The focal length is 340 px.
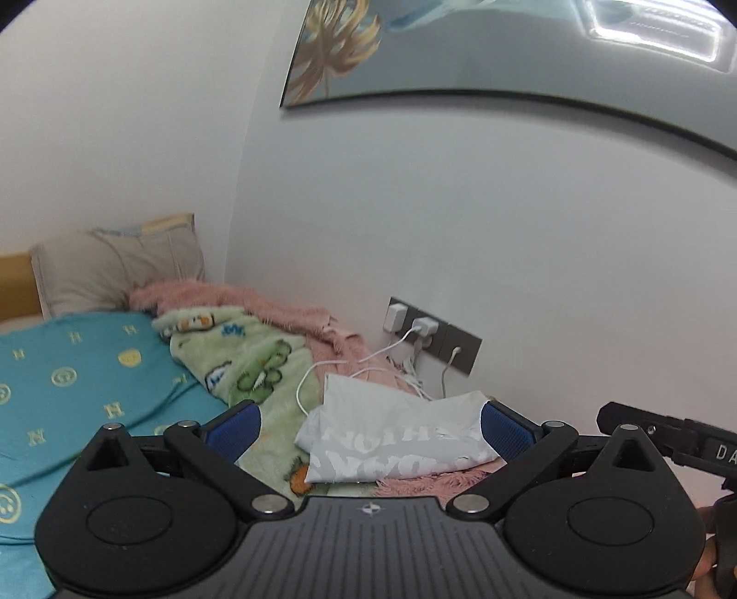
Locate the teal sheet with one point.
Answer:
(69, 382)

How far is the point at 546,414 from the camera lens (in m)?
0.575

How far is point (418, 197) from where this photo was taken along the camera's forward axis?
731 millimetres

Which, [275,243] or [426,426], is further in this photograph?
[275,243]

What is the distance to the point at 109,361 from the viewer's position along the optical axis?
661mm

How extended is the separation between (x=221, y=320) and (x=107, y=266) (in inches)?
21.72

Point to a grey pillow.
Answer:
(115, 272)

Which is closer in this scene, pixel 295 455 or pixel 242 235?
pixel 295 455

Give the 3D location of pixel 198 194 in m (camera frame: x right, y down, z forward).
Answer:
(-0.731, -0.530, 1.244)

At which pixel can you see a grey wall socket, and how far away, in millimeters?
(441, 341), 729 millimeters

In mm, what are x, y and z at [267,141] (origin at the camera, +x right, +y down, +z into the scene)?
(-401, -689, 1146)

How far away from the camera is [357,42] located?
75.7 centimetres

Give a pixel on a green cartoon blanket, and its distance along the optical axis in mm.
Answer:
[240, 360], 693 mm

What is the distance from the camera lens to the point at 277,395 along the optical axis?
576mm

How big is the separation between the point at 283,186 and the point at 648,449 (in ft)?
3.949

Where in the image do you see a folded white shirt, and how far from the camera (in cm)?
(392, 433), 47.0 cm

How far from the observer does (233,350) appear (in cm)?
73.5

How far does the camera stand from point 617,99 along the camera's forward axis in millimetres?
363

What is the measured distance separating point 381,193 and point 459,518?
2.700 feet

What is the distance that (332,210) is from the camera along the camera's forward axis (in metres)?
0.935

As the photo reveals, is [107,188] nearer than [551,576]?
No

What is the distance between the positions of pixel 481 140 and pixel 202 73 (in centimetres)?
118.7
